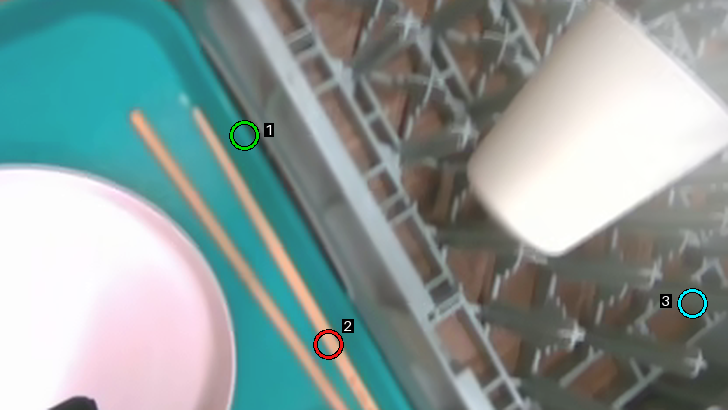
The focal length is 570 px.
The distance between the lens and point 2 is 310 mm.
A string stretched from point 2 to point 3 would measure 223 mm.
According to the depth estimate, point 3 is 341 mm from the camera.
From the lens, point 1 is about 292 mm away.
